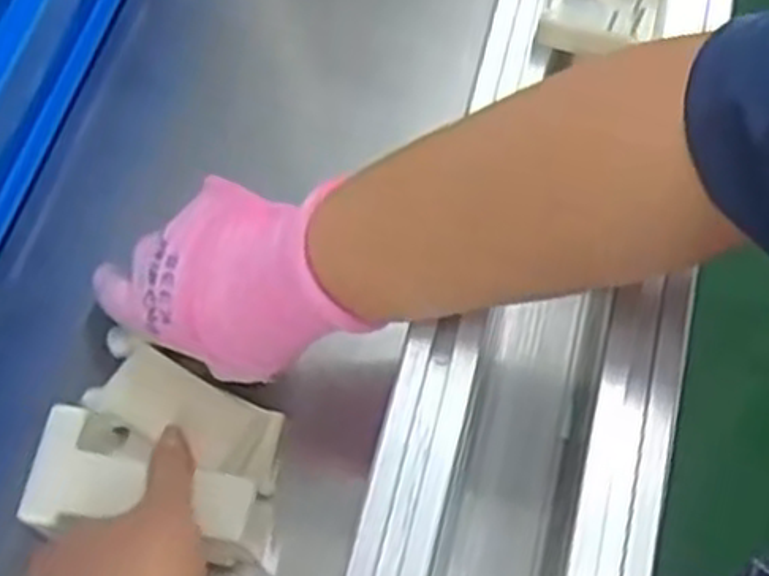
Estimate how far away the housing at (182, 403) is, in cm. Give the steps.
Opposite edges: (85, 393), (274, 491)
True span ~ 10.3 cm
Span in the image = sqrt((274 - 85)**2 + (491 - 393)**2) = 213 px
Focal length ~ 1070 px
Depth = focal length * true span / span in the image = 1070 * 10.3 / 213 = 51.7 cm
